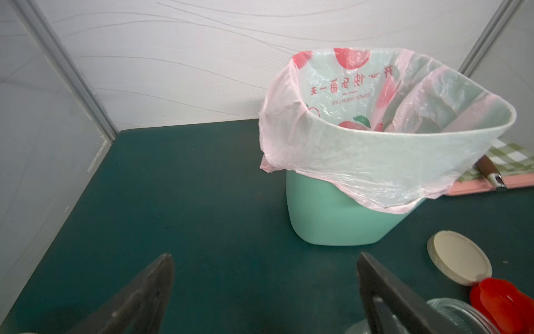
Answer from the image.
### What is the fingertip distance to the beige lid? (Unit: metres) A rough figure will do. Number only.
0.41

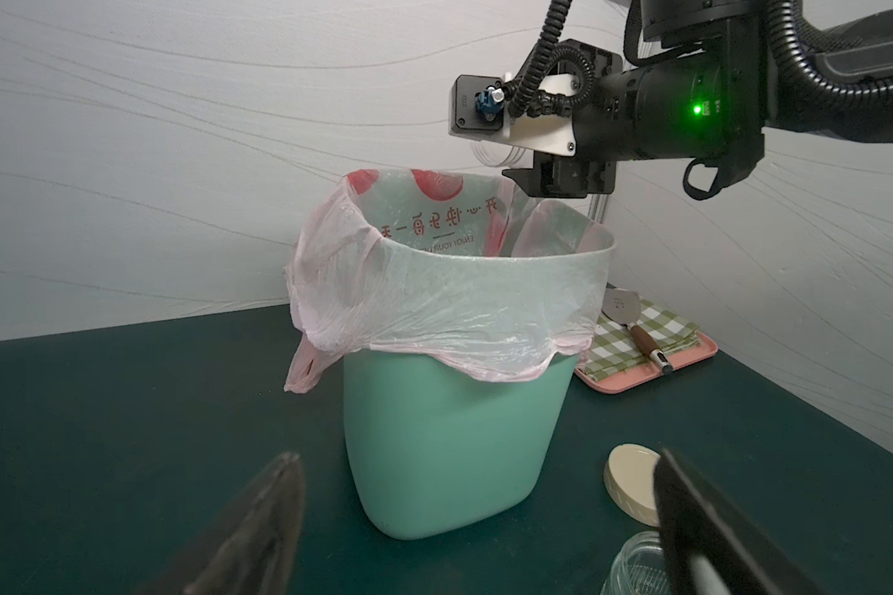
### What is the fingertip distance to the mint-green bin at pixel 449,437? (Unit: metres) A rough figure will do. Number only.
0.23

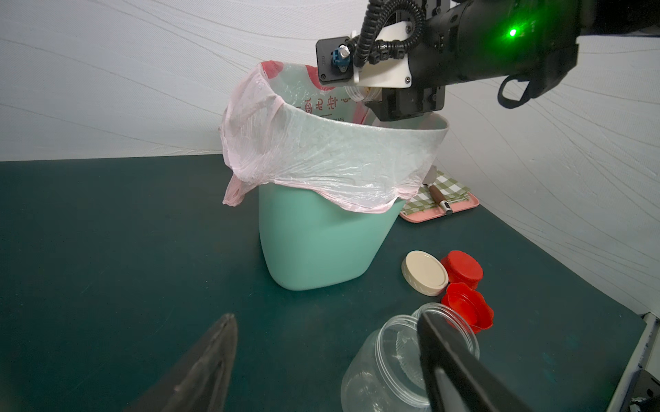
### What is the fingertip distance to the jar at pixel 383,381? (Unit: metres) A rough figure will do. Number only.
0.14

